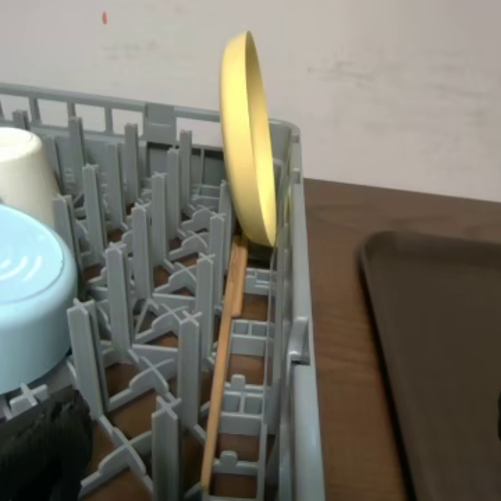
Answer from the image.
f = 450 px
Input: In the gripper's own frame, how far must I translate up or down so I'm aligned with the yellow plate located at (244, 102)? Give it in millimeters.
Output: Go 27mm up.
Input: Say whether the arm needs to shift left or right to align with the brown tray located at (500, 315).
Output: right
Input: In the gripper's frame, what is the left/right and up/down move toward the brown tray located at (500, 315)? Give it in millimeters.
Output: Move 194mm right and 162mm down.
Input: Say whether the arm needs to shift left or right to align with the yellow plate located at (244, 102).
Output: left
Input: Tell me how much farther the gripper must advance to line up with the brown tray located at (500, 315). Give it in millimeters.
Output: 275mm forward.
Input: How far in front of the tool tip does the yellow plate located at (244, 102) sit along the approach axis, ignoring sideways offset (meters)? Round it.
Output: About 0.26m, forward only.
